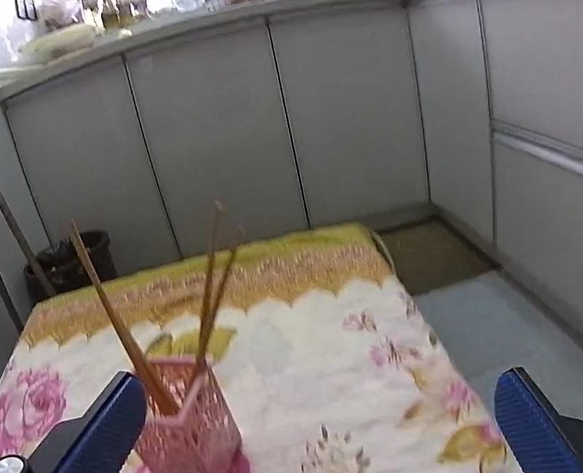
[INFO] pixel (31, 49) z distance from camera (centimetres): 116
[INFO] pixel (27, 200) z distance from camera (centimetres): 111
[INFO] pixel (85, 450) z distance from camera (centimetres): 8
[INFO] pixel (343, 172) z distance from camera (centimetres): 127
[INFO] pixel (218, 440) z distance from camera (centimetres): 34
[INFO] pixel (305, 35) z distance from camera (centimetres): 110
